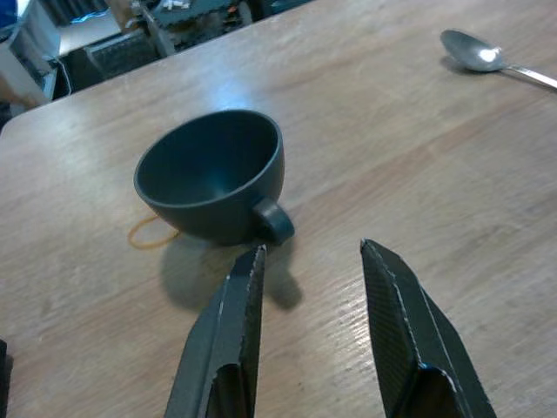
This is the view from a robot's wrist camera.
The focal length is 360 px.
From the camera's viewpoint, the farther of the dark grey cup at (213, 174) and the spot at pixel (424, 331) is the dark grey cup at (213, 174).
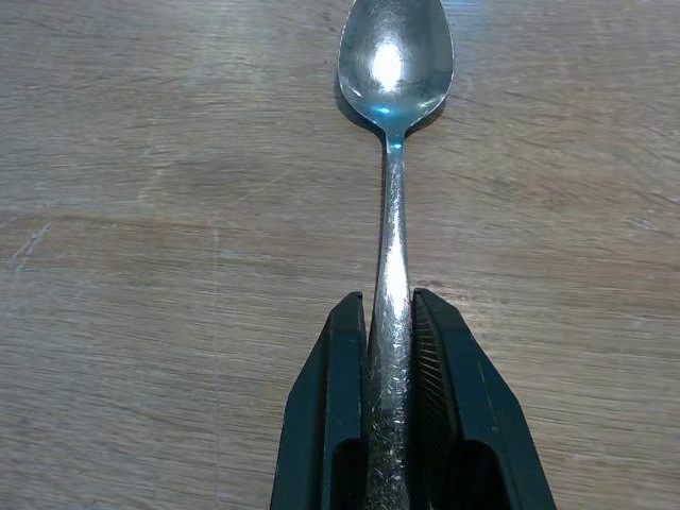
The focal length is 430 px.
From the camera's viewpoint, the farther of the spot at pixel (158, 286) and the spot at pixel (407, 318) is the spot at pixel (158, 286).
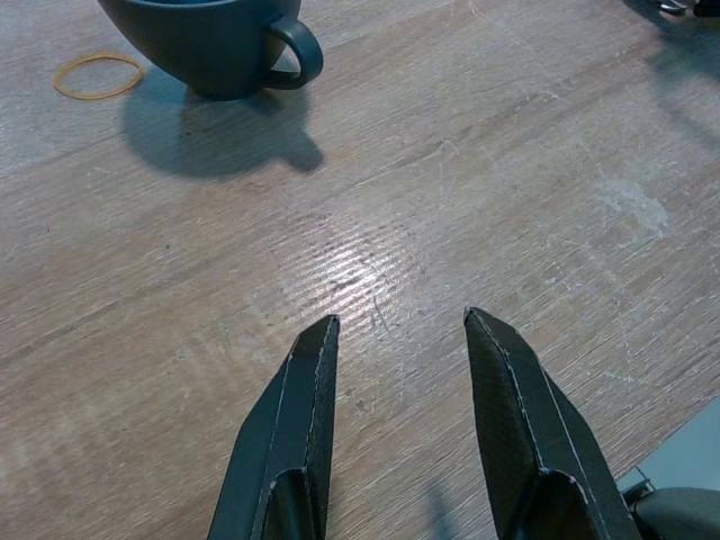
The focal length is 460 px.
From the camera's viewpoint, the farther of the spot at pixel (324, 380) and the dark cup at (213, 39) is the dark cup at (213, 39).
